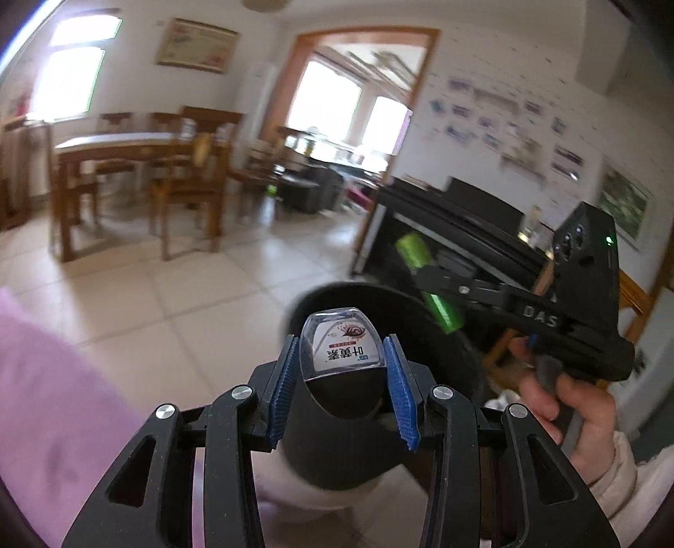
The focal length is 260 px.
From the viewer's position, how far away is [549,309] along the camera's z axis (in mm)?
106

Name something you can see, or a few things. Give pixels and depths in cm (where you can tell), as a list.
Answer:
- small clear-capped container (340, 350)
- green container (442, 311)
- tiled floor (177, 304): 115.5 cm
- black piano (455, 219): 142.1 cm
- round black trash bin (458, 358): 35.0 cm

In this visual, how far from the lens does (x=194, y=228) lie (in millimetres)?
1883

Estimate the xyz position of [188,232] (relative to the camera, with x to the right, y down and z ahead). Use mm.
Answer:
(-1186, -396, 1797)

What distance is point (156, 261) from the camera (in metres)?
1.37

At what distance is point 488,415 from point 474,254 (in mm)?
1461

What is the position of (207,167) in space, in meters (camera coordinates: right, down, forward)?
(-0.855, -0.751, 1.432)

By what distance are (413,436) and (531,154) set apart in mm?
2210

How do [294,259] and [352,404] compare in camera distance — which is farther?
[294,259]

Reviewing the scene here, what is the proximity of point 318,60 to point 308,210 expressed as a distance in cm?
245.7

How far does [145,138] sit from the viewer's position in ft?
3.90

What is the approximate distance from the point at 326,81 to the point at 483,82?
106.54 inches

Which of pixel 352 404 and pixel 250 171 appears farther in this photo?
pixel 250 171

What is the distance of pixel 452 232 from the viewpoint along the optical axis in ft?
4.51

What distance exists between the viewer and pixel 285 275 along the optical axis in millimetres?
1734

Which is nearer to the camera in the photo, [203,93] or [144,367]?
[144,367]

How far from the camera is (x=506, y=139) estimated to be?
57.96 inches

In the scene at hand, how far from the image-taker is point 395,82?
3078mm
